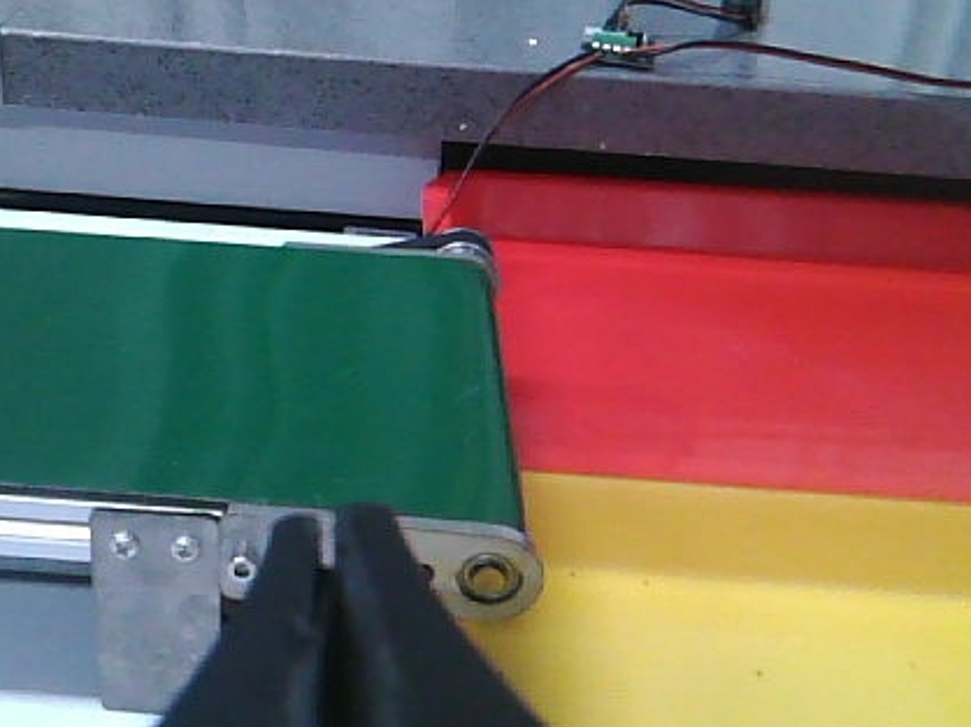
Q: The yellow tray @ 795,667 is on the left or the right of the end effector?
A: Looks like right.
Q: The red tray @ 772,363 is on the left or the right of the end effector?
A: Looks like right.
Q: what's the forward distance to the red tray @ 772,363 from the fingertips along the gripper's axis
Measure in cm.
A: The red tray @ 772,363: 35.5 centimetres.
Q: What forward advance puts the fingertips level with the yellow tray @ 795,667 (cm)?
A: 18.2 centimetres from the fingertips.
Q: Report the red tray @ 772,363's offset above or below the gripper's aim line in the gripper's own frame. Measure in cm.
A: Go 13.2 centimetres down.
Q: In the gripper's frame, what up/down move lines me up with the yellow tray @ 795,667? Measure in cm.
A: Shift 15.2 centimetres down.
